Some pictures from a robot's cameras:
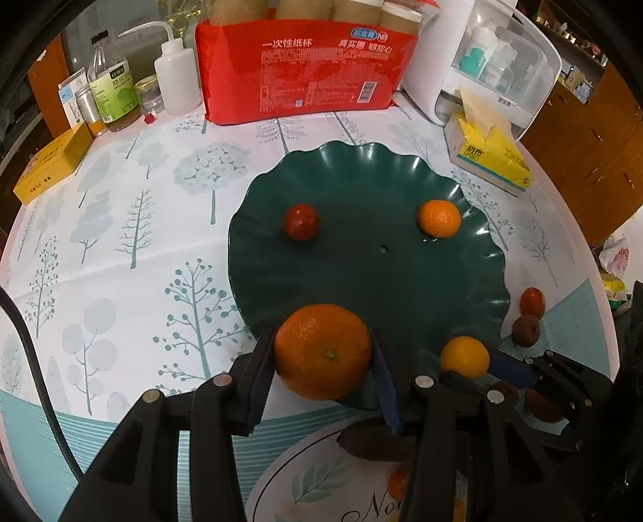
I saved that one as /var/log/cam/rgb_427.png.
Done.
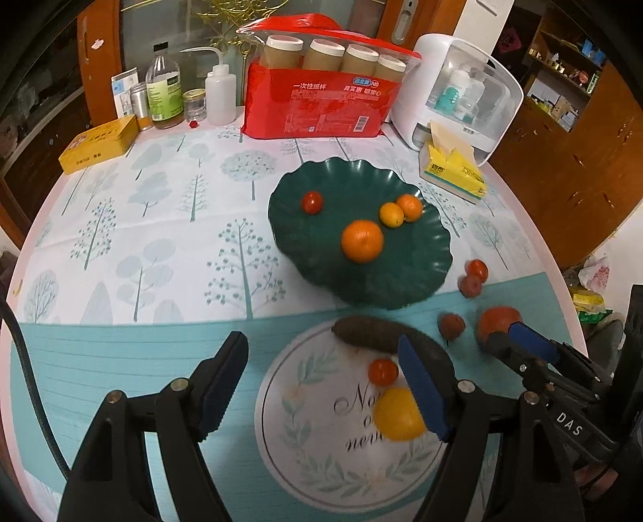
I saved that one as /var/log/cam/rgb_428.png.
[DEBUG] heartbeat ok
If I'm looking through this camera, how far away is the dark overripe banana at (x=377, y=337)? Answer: Roughly 8.5 in.
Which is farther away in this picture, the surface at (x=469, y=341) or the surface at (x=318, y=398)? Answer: That's the surface at (x=469, y=341).
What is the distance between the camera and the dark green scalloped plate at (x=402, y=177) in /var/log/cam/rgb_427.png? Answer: 9.2 in from the camera.
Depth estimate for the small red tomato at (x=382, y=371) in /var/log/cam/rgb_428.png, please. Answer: About 8.1 in from the camera.
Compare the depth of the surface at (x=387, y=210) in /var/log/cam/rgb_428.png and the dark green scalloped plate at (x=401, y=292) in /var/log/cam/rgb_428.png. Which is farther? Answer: The surface at (x=387, y=210) in /var/log/cam/rgb_428.png is further away.
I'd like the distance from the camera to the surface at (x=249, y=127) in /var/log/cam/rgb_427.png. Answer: The camera is 10.5 in from the surface at (x=249, y=127) in /var/log/cam/rgb_427.png.
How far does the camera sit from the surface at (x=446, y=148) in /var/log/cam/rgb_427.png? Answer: Estimated at 11.8 in.
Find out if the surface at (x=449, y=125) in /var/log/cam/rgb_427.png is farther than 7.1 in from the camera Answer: yes
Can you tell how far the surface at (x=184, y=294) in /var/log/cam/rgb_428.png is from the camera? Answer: About 9.0 in.
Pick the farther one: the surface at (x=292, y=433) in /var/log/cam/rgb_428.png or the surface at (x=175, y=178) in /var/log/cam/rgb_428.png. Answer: I think the surface at (x=175, y=178) in /var/log/cam/rgb_428.png.
